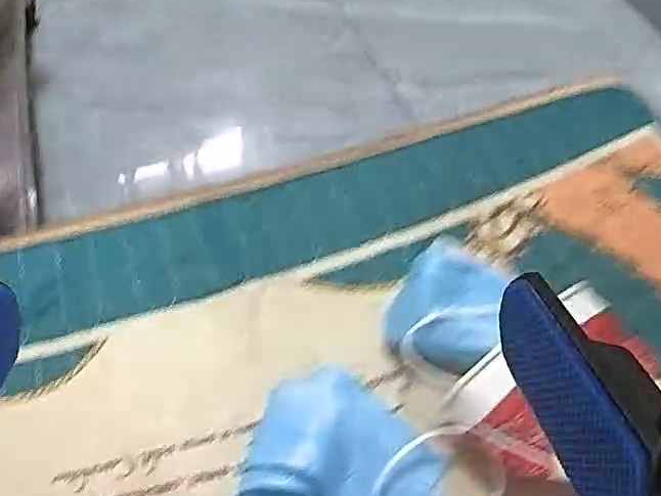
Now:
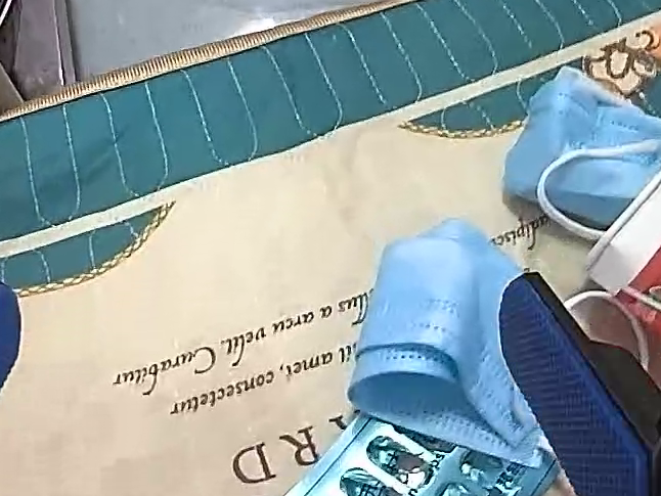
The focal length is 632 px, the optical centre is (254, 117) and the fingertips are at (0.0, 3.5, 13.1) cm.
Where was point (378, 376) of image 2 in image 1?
[257, 490]
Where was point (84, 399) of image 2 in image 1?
[28, 491]
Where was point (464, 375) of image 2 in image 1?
[326, 494]
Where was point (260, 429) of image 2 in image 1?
out of view
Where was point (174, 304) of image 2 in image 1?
[104, 421]
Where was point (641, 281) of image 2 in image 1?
[489, 420]
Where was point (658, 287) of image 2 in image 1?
[505, 425]
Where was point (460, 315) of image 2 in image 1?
[325, 445]
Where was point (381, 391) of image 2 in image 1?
out of view
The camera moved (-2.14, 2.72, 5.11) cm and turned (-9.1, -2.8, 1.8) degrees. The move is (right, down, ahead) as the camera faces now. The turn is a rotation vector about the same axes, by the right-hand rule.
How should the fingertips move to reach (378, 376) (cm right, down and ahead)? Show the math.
Same point in image 1: (257, 490)
Lens distortion: too large to triangulate
Depth ~ 17.1 cm
Right of the camera ~ 3.6 cm
Down from the camera ~ 7.6 cm
From the fingertips = (right, down, depth) - fingertips = (3.6, 7.6, 17.1) - (0.0, 3.5, 13.1) = (3.6, 4.1, 4.0) cm
If I closed now, would that point be between the fingertips? no
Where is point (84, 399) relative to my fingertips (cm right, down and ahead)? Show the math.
Same point in image 1: (28, 491)
Lens distortion: too large to triangulate
Depth ~ 19.9 cm
Right of the camera ~ -5.9 cm
Down from the camera ~ 9.8 cm
From the fingertips = (right, down, depth) - fingertips = (-5.9, 9.8, 19.9) - (0.0, 3.5, 13.1) = (-5.9, 6.3, 6.8) cm
If I closed now, would that point be between the fingertips? no
